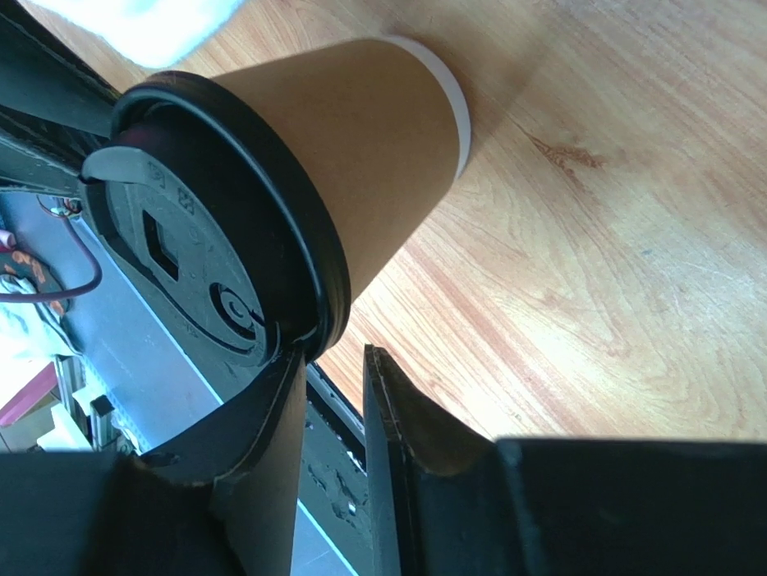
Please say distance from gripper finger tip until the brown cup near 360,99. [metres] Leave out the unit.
0.070

